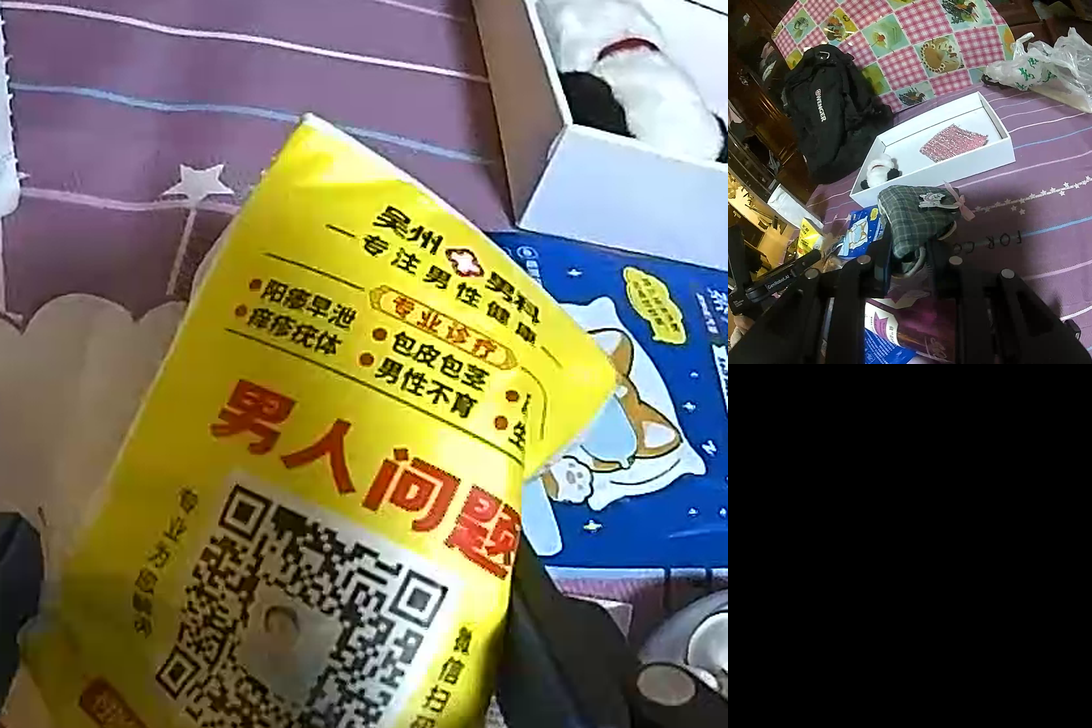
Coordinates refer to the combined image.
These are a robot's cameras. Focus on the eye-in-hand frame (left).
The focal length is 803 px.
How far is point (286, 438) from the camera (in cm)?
9.8
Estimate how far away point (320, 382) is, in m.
0.101
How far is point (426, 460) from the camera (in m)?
0.095
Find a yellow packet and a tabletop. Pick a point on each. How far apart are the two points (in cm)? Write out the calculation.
Yellow packet: pixel (320, 526), depth ≈ 9.3 cm
Tabletop: pixel (97, 82), depth ≈ 23.2 cm
Gap in the image plane ≈ 11.0 cm
Depth gap = 23.2 - 9.3 = 13.9 cm
Straight-line distance = √(gap in the image plane² + depth gap²) = √(11.0² + 13.9²) = 17.7 cm
